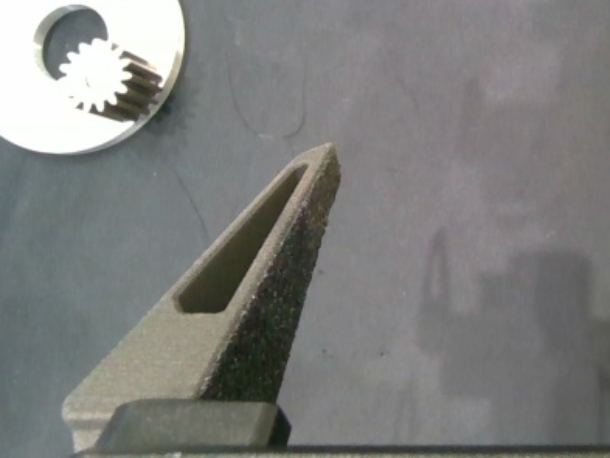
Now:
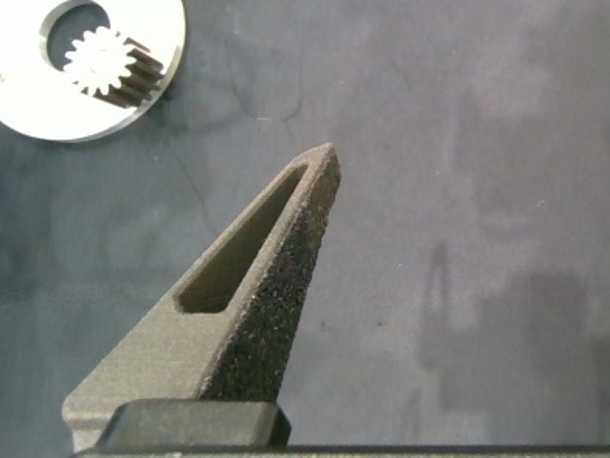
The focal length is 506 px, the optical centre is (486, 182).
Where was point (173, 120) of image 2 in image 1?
[171, 134]
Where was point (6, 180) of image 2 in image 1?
[2, 192]
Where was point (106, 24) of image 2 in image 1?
[103, 31]
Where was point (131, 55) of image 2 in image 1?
[127, 69]
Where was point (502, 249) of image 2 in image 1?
[509, 280]
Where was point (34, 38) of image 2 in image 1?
[29, 46]
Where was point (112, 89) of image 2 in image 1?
[108, 105]
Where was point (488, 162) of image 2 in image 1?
[497, 188]
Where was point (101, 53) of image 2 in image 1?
[97, 66]
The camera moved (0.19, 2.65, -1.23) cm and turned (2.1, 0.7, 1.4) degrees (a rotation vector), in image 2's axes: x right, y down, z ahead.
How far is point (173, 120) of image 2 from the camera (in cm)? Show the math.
In image 1: (171, 134)
Lens distortion: small
With the camera's turn undone = (171, 134) rotated by (-2.1, -0.7, -1.4) degrees = (162, 160)
Disparity in y = 160 − 120 = 40 px
Pixels from centre = 160 − 182 = -22 px
Depth = (focal length × move down − pixels from centre × move ahead) / disparity = (506 × 2.65 − (-22) × (-1.23)) / 40 = (1340.9 − 27.06) / 40 = 1313.84 / 40 = 32.8 cm
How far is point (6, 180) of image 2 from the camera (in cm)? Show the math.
In image 1: (2, 192)
Lens distortion: small
With the camera's turn undone = (2, 192) rotated by (-2.1, -0.7, -1.4) degrees = (-10, 223)
Disparity in y = 223 − 180 = 43 px
Pixels from centre = 223 − 182 = 41 px
Depth = (focal length × move down − pixels from centre × move ahead) / disparity = (506 × 2.65 − 41 × (-1.23)) / 43 = (1340.9 − (-50.43)) / 43 = 1391.33 / 43 = 32.4 cm
